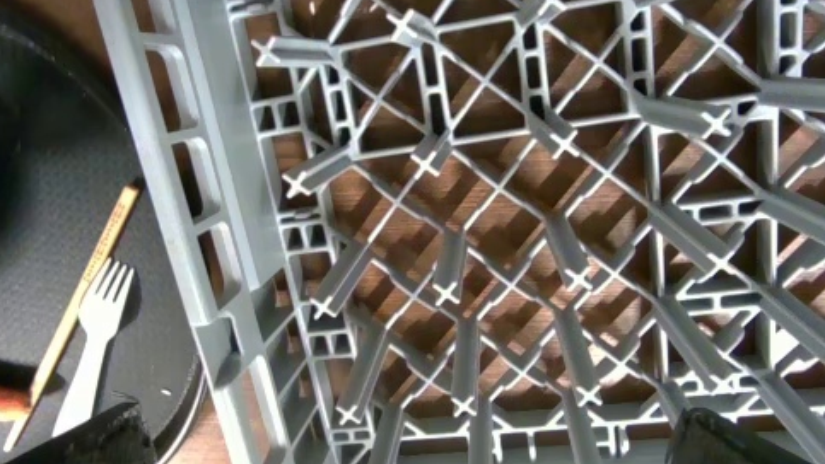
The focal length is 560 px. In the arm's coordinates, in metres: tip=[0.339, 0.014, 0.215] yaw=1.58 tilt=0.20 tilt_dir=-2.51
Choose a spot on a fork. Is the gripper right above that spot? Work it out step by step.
Fork: at (106, 294)
Going straight down, the gripper lands at: (460, 190)
Error right in the picture ~ -0.224 m
Error up in the picture ~ -0.074 m
Picture right, in the arm's axes = (cos(yaw), sin(yaw)) = (cos(1.58), sin(1.58)) = (-0.009, 1.000)
Picture up, in the arm's axes = (-sin(yaw), cos(yaw)) = (-1.000, -0.009)
Move = error right * picture right + error up * picture up = -0.224 * (-0.009, 1.000) + (-0.074) * (-1.000, -0.009) = (0.076, -0.223) m
Goal = tip + move = (0.339, 0.014) + (0.076, -0.223) = (0.415, -0.209) m
Distance to move = sqrt(0.076**2 + (-0.223)**2) = 0.236 m
Lined up (within 0.02 m)? 0.236 >= 0.02, so no
